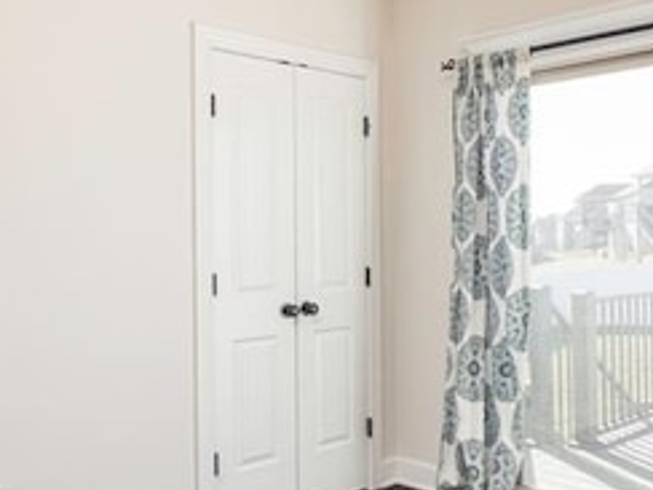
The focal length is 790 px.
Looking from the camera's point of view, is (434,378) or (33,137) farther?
(434,378)

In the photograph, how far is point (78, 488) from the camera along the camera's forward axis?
3.04 meters

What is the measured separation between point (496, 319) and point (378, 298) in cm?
72

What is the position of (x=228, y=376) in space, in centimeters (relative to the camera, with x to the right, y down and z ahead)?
(-43, 58, 353)

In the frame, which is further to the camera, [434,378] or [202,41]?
[434,378]

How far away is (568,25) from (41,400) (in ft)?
8.74

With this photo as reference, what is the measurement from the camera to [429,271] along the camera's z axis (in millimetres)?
4044

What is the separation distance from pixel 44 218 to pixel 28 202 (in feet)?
0.27

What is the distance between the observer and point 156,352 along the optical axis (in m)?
3.26

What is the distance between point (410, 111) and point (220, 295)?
1.44 metres

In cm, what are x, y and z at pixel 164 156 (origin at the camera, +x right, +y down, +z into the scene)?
(-66, -37, 328)

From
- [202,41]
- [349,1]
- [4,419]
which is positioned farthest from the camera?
[349,1]

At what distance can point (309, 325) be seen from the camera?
383 cm

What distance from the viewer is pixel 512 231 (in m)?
3.60

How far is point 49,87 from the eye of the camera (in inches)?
116

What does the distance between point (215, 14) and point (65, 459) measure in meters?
1.93

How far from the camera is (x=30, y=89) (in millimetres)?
2911

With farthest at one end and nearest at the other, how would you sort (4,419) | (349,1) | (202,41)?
(349,1), (202,41), (4,419)

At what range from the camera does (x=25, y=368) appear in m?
2.91

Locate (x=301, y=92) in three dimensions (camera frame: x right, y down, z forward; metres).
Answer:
(-0.12, -0.73, 3.78)

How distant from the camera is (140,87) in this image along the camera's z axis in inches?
126

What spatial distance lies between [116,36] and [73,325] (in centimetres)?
114
